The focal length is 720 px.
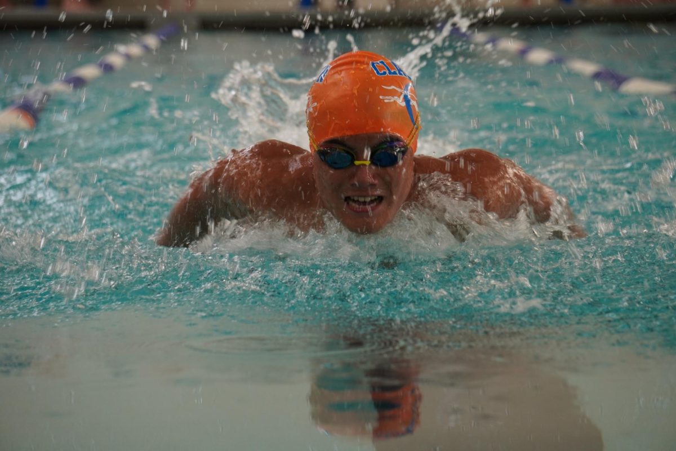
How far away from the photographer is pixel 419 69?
23.4 feet

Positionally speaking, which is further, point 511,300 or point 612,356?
point 511,300

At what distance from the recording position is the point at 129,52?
305 inches

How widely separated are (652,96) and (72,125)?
4285 mm

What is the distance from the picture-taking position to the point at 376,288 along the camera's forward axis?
2.17 m

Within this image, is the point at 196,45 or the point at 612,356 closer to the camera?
the point at 612,356

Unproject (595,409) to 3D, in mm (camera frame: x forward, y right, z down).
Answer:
(1456, 519, 371)

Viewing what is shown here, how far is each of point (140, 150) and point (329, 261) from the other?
8.27 ft

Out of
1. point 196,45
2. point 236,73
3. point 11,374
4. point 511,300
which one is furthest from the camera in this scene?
point 196,45

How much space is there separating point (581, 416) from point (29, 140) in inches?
169

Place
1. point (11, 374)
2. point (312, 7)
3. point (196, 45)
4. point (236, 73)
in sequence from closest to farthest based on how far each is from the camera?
1. point (11, 374)
2. point (236, 73)
3. point (196, 45)
4. point (312, 7)

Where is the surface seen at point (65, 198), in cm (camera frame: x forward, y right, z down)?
(357, -135, -14)

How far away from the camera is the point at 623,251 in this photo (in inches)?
95.5

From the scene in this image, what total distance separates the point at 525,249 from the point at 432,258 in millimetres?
320

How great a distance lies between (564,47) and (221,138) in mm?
4593

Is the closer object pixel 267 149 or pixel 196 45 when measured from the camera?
pixel 267 149

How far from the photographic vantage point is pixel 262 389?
5.15 ft

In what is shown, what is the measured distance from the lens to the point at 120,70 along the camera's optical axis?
7.06 metres

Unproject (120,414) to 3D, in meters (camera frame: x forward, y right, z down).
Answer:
(1.49, -0.45, 0.39)

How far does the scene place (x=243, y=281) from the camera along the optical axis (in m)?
2.24

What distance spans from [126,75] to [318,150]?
198 inches

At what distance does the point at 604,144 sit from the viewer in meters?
4.48

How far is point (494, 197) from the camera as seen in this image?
2619 millimetres
